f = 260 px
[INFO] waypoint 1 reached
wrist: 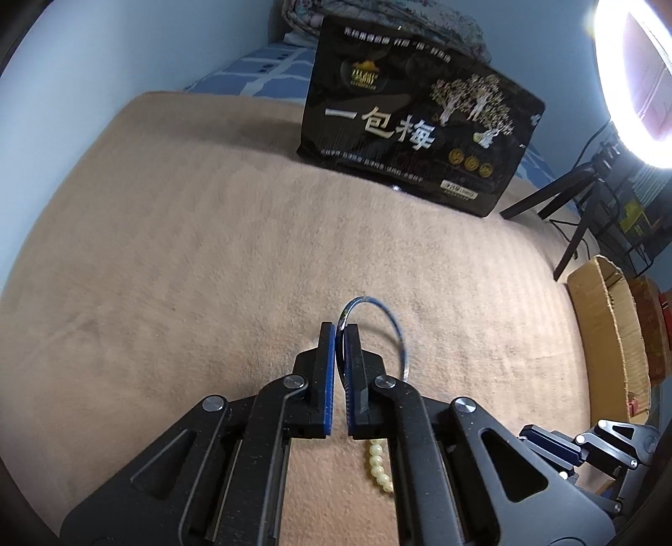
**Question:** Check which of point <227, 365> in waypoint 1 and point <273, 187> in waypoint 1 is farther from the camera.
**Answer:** point <273, 187> in waypoint 1

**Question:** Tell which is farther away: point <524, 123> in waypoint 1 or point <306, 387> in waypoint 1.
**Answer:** point <524, 123> in waypoint 1

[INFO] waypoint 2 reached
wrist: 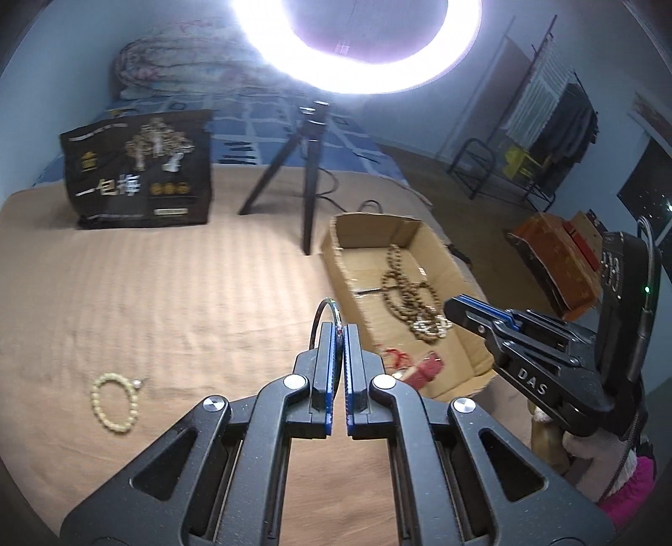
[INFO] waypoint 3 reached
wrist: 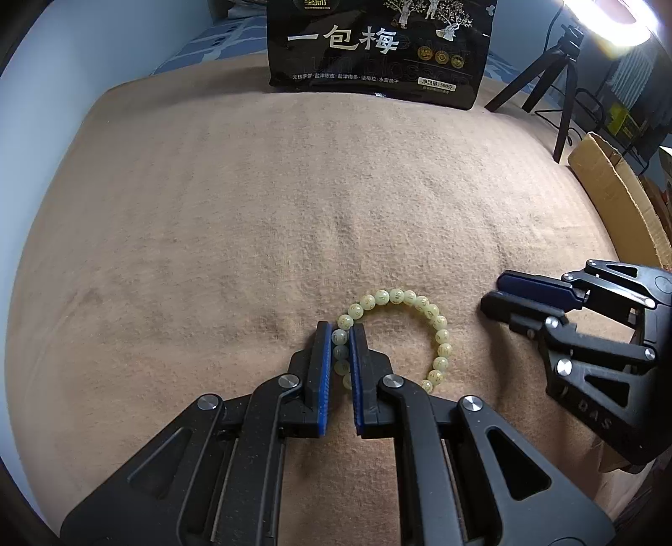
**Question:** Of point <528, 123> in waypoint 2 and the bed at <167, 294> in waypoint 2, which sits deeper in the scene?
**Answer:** point <528, 123> in waypoint 2

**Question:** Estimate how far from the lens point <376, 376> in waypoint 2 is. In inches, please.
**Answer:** approx. 3.2 inches

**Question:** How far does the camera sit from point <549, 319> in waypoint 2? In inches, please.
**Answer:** approx. 6.0 inches

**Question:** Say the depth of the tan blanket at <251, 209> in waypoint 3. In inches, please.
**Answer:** approx. 5.8 inches

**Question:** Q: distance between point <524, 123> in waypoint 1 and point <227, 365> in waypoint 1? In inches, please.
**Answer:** approx. 13.3 inches

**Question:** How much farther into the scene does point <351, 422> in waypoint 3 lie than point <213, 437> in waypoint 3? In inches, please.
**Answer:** approx. 1.9 inches

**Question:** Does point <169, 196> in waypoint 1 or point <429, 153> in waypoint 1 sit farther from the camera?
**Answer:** point <429, 153> in waypoint 1

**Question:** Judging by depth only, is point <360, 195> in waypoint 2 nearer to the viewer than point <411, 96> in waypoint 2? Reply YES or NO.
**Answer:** YES

